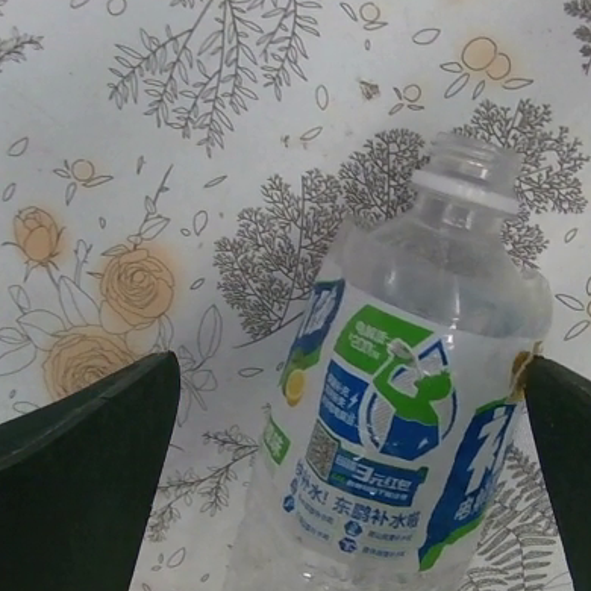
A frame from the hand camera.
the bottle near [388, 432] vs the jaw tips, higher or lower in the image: Lower.
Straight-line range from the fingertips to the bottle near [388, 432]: 1.8 centimeters.
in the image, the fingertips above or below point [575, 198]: Below.
